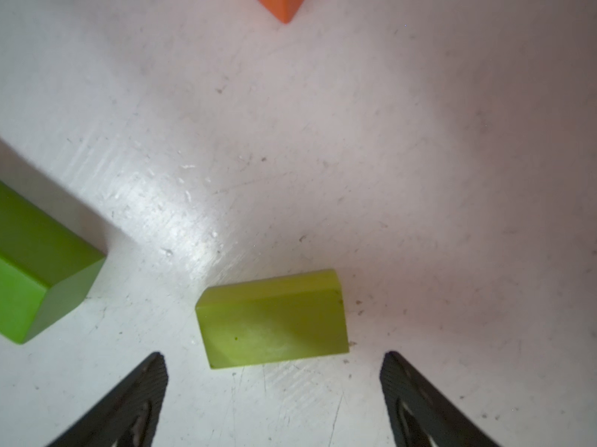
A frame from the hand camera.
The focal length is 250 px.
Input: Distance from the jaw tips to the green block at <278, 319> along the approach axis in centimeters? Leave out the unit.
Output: 1.3
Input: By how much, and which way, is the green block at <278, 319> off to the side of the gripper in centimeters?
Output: left: 0.1
